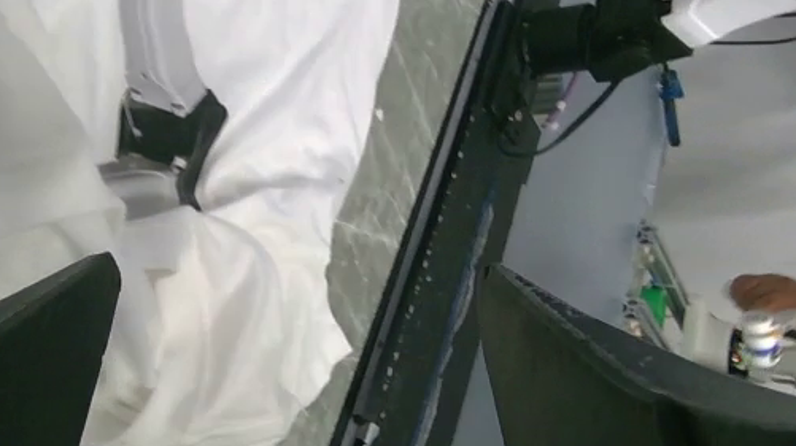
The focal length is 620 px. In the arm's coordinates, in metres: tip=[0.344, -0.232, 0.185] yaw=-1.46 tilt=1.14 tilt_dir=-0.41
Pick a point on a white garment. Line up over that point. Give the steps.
White garment: pixel (229, 340)
Spot straight below the gripper: (22, 245)
Error right in the image ≈ 0.095 m
Error up in the image ≈ -0.049 m
Image right, in the arm's axes = (cos(yaw), sin(yaw)) = (cos(-1.46), sin(-1.46)) = (0.111, -0.994)
Image up, in the arm's axes = (-sin(yaw), cos(yaw)) = (0.994, 0.111)
Move = error right * image right + error up * image up = 0.095 * (0.111, -0.994) + (-0.049) * (0.994, 0.111) = (-0.038, -0.100) m
New position = tip + move = (0.344, -0.232) + (-0.038, -0.100) = (0.306, -0.332) m
Length of the move = sqrt((-0.038)^2 + (-0.100)^2) = 0.107 m
Lined up already (within 0.02 m)? 0.107 >= 0.02, so no
